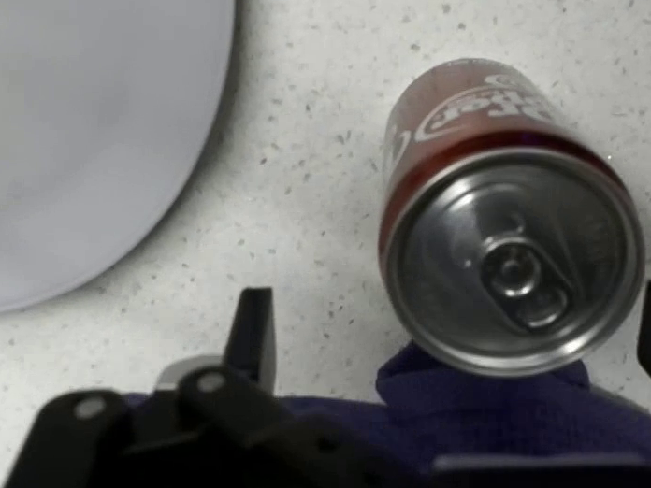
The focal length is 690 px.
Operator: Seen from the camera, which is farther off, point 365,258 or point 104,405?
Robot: point 365,258
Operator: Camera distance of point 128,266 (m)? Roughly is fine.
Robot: about 0.27 m
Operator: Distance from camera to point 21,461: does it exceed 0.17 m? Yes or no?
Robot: no
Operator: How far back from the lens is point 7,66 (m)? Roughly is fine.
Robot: about 0.24 m
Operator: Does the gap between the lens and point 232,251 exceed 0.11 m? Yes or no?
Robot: yes
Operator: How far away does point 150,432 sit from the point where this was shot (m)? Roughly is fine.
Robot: about 0.11 m
